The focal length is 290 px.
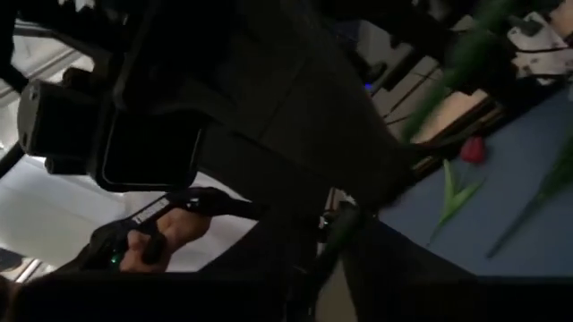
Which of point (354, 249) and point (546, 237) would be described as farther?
point (546, 237)

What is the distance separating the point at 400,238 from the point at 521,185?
1.499 ft

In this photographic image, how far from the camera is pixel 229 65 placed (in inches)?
3.63

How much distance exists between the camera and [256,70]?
0.287 feet

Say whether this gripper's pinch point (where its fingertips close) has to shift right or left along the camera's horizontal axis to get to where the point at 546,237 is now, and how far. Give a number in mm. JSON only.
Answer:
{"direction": "right", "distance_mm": 309}

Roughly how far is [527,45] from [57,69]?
10.331 feet

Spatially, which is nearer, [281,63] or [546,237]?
[281,63]

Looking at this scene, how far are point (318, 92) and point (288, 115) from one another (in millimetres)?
11

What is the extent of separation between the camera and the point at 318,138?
8.1 cm

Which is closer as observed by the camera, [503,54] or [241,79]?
[241,79]

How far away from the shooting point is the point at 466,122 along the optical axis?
56.1cm

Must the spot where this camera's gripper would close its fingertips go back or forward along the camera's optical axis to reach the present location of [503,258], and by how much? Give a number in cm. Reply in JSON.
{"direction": "forward", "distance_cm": 28.1}

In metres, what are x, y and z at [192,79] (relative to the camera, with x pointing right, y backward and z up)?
(-0.032, -0.096, 0.028)

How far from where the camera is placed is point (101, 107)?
0.129 meters

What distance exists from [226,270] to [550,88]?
0.580 metres

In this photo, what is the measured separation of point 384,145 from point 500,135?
1.746 ft

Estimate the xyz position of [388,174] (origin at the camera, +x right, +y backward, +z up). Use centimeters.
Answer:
(2.5, -7.4, -0.3)

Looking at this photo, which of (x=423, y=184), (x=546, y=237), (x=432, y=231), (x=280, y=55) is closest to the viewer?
(x=280, y=55)

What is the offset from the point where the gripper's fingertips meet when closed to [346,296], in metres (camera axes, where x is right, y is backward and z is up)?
(0.127, -0.584, -0.301)

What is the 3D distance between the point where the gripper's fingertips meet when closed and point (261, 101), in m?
0.047

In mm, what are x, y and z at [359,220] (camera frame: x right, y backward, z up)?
(21, -86, -17)

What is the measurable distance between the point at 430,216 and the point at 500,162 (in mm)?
151

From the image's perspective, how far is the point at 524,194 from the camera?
15.94 inches

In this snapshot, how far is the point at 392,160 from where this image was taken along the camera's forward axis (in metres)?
0.073

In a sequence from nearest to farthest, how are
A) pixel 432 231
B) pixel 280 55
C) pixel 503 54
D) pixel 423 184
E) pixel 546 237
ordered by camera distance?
pixel 280 55, pixel 546 237, pixel 503 54, pixel 432 231, pixel 423 184

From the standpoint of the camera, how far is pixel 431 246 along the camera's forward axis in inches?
20.19

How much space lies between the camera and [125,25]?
3.75 inches
